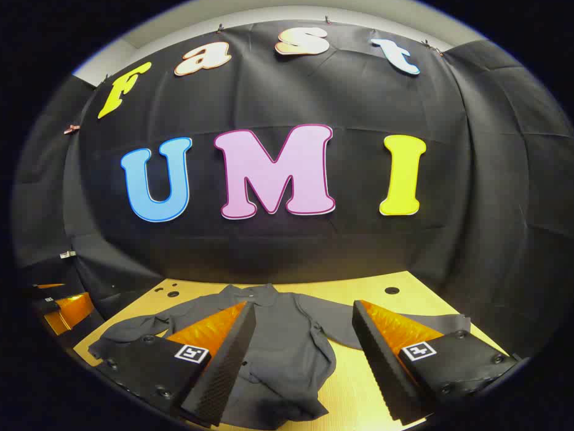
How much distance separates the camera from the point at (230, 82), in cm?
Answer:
50.9 centimetres
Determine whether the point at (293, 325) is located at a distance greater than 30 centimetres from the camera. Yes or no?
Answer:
Yes
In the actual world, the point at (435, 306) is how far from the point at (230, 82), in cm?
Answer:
106.2 centimetres
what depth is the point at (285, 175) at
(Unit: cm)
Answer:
60.2 centimetres
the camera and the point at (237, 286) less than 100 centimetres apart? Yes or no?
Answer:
Yes
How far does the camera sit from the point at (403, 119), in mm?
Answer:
562 millimetres
